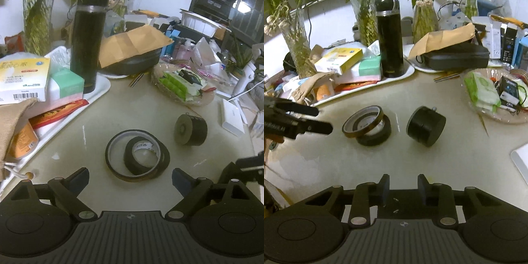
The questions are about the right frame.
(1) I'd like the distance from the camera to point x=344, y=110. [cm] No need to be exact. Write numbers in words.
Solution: Thirty-six centimetres
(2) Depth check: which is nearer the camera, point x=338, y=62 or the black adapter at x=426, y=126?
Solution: The black adapter at x=426, y=126
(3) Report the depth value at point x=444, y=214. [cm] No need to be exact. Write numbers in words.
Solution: Six centimetres
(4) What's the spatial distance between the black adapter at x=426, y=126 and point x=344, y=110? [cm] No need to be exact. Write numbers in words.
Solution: Twenty-two centimetres
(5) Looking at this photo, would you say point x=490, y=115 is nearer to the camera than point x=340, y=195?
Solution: No
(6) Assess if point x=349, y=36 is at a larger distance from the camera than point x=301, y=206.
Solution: Yes
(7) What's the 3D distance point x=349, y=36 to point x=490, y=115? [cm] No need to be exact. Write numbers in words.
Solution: Ninety-four centimetres
